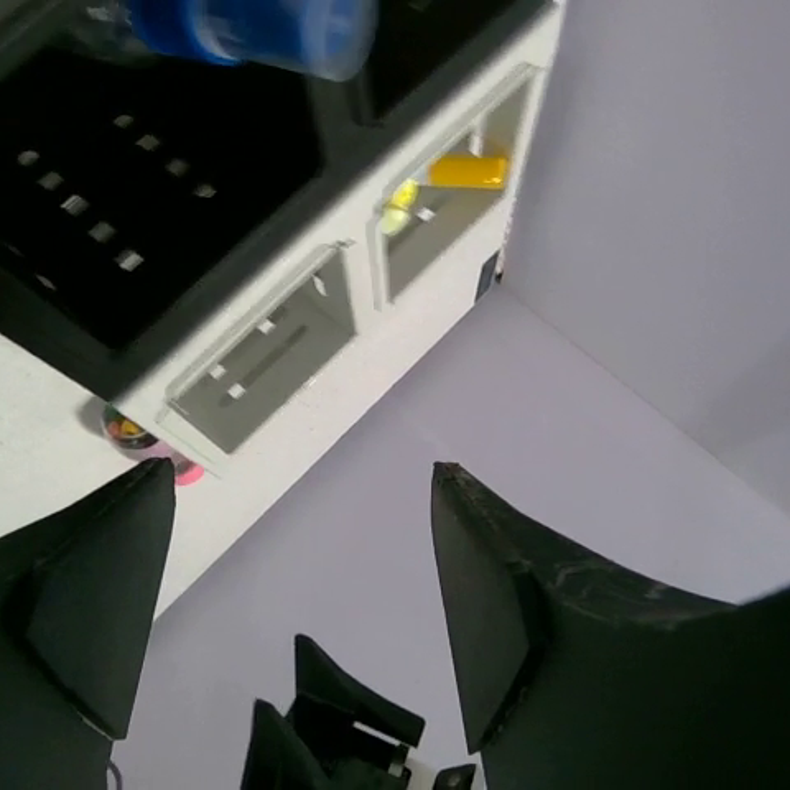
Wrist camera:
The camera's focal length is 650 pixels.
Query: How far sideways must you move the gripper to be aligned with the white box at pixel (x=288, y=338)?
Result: 1.0 cm to the left
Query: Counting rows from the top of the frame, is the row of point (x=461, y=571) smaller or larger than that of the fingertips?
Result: Larger
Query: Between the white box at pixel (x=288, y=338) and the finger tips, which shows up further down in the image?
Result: The finger tips
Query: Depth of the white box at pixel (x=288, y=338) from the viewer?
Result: Approximately 28.0 cm
